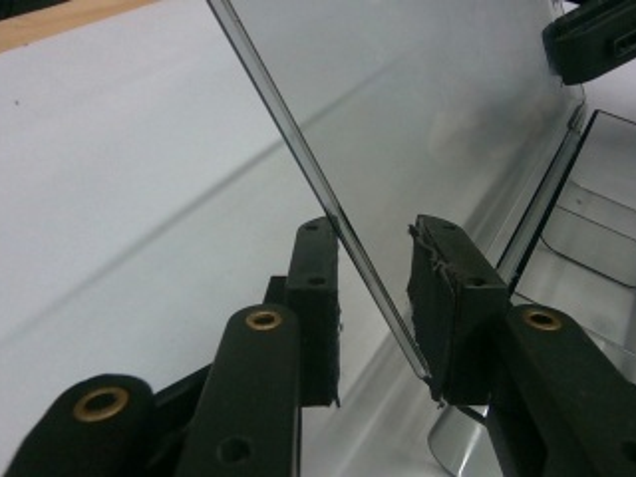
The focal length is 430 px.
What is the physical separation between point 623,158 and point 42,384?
0.322 metres

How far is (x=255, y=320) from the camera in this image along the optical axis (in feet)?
0.236

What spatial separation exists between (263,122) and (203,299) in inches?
5.12

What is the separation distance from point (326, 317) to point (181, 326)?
0.366 ft

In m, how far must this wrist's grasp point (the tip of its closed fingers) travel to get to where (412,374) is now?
0.069

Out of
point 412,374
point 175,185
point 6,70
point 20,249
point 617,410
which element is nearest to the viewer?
point 617,410

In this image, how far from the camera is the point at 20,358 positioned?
16.0 centimetres

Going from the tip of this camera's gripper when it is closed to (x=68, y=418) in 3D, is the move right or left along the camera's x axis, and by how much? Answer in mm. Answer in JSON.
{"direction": "left", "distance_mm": 46}

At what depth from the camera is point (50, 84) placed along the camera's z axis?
0.281 meters

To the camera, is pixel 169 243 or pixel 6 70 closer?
pixel 169 243

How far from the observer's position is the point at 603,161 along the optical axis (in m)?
0.256

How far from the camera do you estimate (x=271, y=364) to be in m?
0.061

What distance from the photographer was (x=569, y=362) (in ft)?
0.193

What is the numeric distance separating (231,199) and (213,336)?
77 mm

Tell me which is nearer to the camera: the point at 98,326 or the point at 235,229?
the point at 98,326

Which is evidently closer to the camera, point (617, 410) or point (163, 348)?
point (617, 410)

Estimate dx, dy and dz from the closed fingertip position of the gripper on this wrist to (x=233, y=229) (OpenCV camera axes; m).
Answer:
(-0.054, -0.012, 0.094)

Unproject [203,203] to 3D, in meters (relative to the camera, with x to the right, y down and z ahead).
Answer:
(-0.057, -0.017, 0.217)

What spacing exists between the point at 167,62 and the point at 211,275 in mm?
194

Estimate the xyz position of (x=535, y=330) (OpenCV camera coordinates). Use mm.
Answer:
(34, 15, 66)

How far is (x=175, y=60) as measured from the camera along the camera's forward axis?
1.019 feet

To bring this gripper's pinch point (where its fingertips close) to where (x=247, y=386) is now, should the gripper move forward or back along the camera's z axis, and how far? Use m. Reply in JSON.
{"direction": "back", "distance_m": 0.056}

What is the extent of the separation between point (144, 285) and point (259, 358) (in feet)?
0.450

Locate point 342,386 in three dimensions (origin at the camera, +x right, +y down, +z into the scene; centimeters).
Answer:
(0.9, 5.4, 15.8)

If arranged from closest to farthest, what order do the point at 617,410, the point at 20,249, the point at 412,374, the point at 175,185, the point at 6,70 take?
the point at 617,410, the point at 412,374, the point at 20,249, the point at 175,185, the point at 6,70

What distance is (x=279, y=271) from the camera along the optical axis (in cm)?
19.1

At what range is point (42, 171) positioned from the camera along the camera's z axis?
0.743 feet
